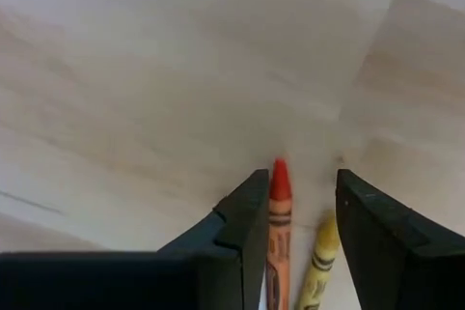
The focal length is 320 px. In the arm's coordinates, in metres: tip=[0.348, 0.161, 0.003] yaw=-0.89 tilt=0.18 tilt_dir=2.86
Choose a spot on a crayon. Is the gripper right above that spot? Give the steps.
Crayon: at (277, 266)
Where the gripper would land: (310, 176)
Offset right in the picture ~ -0.010 m
Offset up in the picture ~ -0.036 m
Picture right, in the arm's axes = (cos(yaw), sin(yaw)) = (cos(-0.89), sin(-0.89)) = (0.629, -0.777)
Picture up, in the arm's axes = (-sin(yaw), cos(yaw)) = (0.777, 0.629)
Move = offset right * picture right + offset up * picture up = -0.010 * (0.629, -0.777) + (-0.036) * (0.777, 0.629) = (-0.034, -0.015) m
Target = tip + move = (0.348, 0.161) + (-0.034, -0.015) = (0.314, 0.146) m
Length of the move = sqrt((-0.034)**2 + (-0.015)**2) = 0.037 m
Lined up (within 0.02 m)? 0.037 >= 0.02, so no
